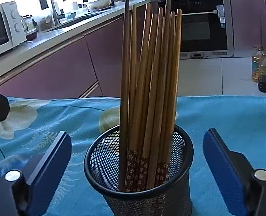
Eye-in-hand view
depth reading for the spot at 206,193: 217 mm
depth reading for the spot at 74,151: 329 mm
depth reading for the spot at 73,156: 321 mm
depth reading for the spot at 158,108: 182 mm
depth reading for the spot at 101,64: 1378 mm
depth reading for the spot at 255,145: 248 mm
